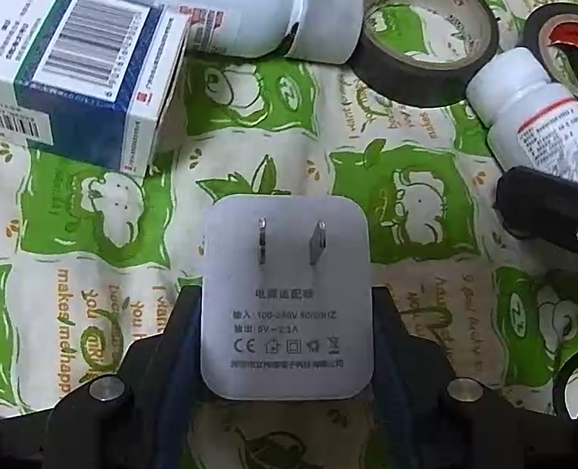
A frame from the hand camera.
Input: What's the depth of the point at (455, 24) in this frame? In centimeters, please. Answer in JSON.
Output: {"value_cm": 16.7}
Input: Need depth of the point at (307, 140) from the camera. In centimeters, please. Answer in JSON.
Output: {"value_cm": 14.4}
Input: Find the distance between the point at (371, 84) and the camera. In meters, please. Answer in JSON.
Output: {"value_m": 0.154}
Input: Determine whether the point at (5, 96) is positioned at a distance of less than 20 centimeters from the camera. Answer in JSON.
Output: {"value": true}
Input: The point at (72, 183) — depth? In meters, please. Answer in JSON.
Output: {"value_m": 0.121}
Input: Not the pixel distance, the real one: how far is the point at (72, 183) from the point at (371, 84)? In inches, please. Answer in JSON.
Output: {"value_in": 4.0}
